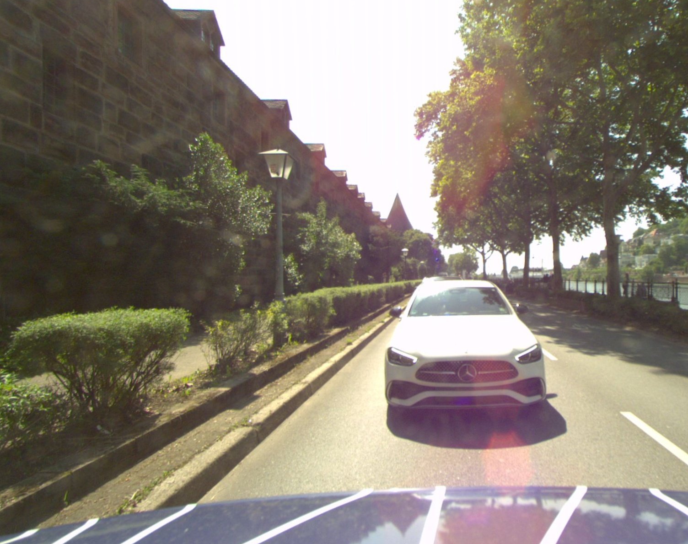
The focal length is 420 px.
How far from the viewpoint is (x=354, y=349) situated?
346 inches

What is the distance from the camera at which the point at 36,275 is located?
371 inches

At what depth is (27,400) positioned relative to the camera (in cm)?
364

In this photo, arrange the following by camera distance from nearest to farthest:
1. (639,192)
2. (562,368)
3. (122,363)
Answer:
(122,363) → (562,368) → (639,192)

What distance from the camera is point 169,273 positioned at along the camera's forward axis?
1054 cm

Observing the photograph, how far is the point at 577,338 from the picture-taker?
9810 mm

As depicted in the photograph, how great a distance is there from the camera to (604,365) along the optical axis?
263 inches

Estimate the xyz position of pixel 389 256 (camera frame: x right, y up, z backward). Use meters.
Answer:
(5.03, 1.53, -42.18)

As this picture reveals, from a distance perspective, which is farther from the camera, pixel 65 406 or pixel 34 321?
pixel 34 321

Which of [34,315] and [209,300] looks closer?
[34,315]

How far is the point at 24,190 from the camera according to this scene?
29.3 feet

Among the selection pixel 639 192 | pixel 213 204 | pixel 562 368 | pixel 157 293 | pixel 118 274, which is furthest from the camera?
pixel 639 192

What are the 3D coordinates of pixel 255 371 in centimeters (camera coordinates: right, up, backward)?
(-111, -139, -621)

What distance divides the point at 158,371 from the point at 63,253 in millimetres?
6412

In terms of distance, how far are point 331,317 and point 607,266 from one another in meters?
14.8

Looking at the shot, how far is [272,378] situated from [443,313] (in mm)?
3272

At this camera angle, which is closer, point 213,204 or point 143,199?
point 143,199

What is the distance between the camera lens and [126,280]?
9635 mm

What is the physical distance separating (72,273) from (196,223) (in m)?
2.93

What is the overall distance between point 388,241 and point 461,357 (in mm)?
38414

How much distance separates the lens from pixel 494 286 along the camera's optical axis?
4708cm

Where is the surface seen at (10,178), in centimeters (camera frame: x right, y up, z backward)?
(-571, 166, -915)

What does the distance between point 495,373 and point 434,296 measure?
7.55 ft
